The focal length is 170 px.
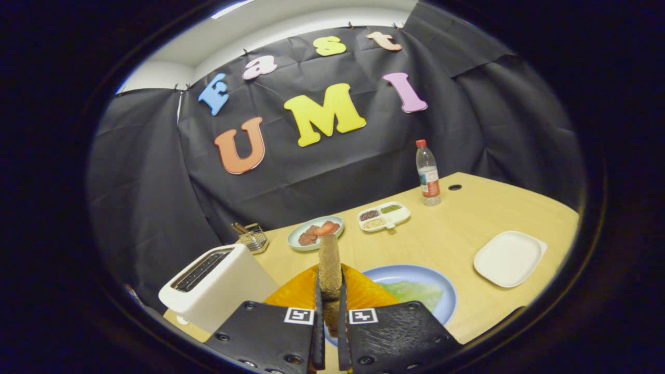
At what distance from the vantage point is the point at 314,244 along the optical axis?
448 mm

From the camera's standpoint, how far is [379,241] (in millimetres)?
401

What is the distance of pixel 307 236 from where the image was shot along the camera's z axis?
537mm

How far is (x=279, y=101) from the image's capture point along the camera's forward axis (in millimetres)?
731

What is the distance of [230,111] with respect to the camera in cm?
72.6

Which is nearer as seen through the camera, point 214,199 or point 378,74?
point 378,74

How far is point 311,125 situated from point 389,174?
474 millimetres

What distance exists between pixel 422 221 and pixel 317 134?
635 mm

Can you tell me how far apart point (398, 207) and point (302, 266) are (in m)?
0.371

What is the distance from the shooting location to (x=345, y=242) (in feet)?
1.465

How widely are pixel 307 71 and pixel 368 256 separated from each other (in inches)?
40.40

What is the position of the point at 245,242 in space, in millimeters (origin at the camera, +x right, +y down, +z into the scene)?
(-331, 218, 512)

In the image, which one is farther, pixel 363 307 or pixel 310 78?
pixel 310 78

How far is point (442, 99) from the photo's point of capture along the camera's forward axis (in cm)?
69.9

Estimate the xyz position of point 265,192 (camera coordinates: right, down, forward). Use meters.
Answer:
(-0.367, 0.015, 0.803)

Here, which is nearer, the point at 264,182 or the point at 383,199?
the point at 383,199

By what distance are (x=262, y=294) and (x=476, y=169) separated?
120.7cm

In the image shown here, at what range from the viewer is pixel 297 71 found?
693mm

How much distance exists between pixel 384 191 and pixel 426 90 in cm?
74.9

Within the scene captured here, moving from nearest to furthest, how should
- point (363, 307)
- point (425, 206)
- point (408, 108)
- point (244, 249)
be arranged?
1. point (363, 307)
2. point (244, 249)
3. point (425, 206)
4. point (408, 108)

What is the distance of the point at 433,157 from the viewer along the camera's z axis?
44.2 cm

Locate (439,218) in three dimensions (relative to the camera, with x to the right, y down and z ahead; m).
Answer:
(0.278, 0.091, 0.388)

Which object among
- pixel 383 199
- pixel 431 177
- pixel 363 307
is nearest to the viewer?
pixel 363 307
